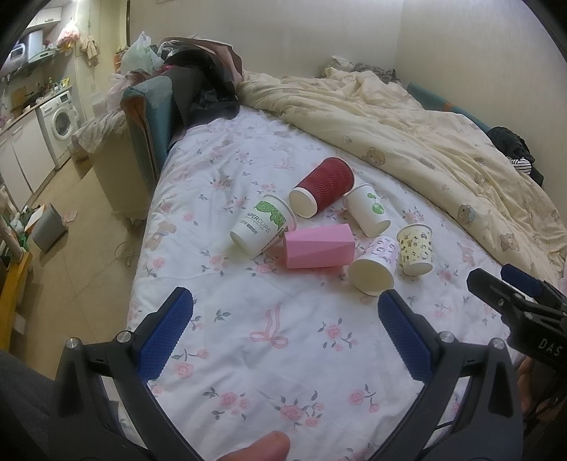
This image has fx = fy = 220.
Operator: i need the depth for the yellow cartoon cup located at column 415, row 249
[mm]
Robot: 309mm.
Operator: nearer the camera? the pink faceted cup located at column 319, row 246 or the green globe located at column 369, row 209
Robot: The pink faceted cup.
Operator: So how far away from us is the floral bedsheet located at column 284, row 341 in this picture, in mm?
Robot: 242mm.
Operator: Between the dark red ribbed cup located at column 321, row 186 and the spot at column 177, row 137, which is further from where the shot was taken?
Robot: The spot at column 177, row 137.
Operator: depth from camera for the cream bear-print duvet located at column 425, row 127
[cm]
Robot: 71cm.
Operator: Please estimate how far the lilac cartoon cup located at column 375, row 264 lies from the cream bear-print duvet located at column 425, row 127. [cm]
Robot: 80cm.
